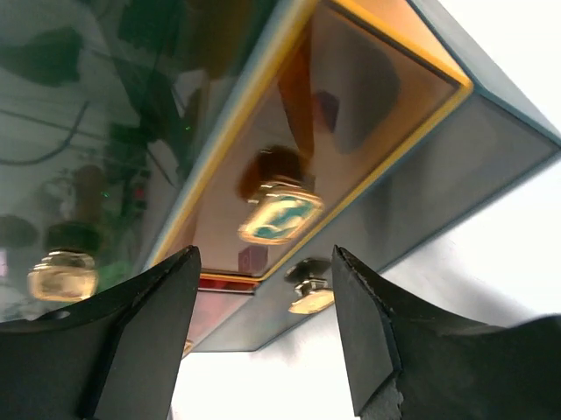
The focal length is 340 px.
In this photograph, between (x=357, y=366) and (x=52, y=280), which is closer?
(x=357, y=366)

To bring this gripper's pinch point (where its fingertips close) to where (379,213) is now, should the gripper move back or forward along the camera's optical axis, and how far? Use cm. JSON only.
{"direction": "forward", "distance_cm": 3.1}

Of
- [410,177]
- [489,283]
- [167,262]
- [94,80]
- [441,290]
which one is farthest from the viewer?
[441,290]

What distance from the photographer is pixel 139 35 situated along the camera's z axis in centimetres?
9.1

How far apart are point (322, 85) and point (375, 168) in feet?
0.17

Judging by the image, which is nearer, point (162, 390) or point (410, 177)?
point (162, 390)

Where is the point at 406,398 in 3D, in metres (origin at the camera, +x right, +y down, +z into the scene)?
(0.025, 0.037, 0.068)

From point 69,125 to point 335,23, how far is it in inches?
3.44

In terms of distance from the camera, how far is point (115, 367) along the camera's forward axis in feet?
0.24

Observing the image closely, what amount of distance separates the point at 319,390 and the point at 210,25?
28.0 cm

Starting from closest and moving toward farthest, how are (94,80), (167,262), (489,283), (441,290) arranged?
(94,80) → (167,262) → (489,283) → (441,290)

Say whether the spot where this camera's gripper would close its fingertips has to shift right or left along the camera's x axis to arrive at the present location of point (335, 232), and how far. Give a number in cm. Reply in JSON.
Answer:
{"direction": "right", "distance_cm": 3.6}

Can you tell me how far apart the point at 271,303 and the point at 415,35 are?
204 mm

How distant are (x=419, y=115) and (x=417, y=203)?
64 mm

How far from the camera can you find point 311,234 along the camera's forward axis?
0.618ft

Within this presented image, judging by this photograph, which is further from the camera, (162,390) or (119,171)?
(119,171)

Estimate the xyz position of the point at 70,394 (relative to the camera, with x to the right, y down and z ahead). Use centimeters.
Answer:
(-3.8, 3.3, 6.2)

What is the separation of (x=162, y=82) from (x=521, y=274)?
187 mm

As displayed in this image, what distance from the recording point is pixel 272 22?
0.09 m

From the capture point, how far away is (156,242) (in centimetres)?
17.3

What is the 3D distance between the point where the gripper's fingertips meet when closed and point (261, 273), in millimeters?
72

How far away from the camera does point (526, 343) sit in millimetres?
38

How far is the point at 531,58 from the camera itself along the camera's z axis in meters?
0.19

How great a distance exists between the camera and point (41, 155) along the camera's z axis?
0.382 ft

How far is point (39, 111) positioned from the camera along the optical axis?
0.338 ft

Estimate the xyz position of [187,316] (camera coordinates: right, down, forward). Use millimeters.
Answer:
(-36, 38, 130)

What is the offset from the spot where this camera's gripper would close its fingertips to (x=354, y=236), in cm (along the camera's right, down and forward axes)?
(4.9, -0.4, 5.0)
